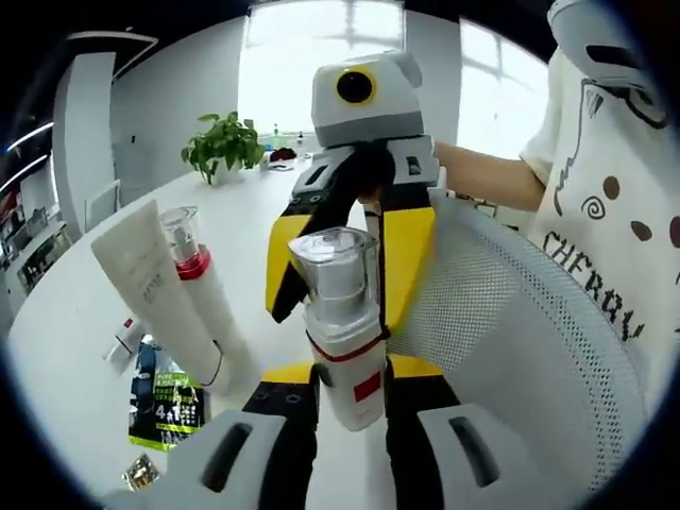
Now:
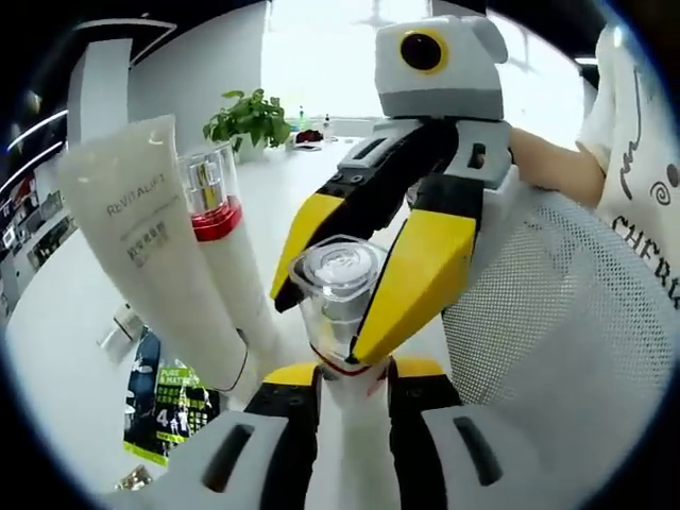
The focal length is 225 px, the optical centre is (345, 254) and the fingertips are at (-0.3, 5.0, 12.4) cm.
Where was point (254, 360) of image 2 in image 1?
[227, 363]
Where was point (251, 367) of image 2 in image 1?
[224, 368]
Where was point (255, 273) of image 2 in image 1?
[223, 298]
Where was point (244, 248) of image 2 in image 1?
[214, 281]
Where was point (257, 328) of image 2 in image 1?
[228, 338]
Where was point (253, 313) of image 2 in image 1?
[224, 328]
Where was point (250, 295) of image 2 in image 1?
[221, 315]
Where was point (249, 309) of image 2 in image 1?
[221, 325]
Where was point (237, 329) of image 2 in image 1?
[213, 341]
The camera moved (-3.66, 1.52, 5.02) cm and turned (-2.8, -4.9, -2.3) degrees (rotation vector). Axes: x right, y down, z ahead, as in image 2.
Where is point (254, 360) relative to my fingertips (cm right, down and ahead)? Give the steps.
Same point in image 1: (227, 363)
Lens distortion: too large to triangulate
Estimated depth ≈ 16.1 cm
Right of the camera ≈ -7.5 cm
Down from the camera ≈ 8.8 cm
Offset = (right, down, depth) - fingertips = (-7.5, 8.8, 16.1) - (-0.3, 5.0, 12.4) = (-7.2, 3.8, 3.7) cm
Would the fingertips close on that exact spot? no
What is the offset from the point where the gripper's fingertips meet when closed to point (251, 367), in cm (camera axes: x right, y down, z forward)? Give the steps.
Same point in image 1: (224, 368)
Lens distortion: too large to triangulate
Estimated depth ≈ 15.0 cm
Right of the camera ≈ -7.4 cm
Down from the camera ≈ 8.9 cm
Offset = (right, down, depth) - fingertips = (-7.4, 8.9, 15.0) - (-0.3, 5.0, 12.4) = (-7.1, 3.9, 2.6) cm
Would the fingertips close on that exact spot? no
